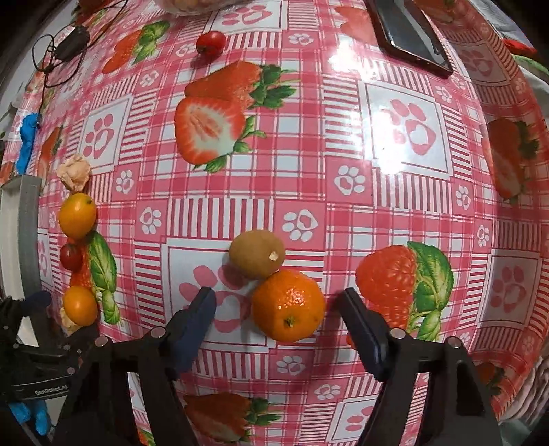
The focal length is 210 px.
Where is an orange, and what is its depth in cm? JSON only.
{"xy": [288, 305], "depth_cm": 9.1}
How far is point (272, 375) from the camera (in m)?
0.123
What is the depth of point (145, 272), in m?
0.123
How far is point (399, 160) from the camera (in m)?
0.114
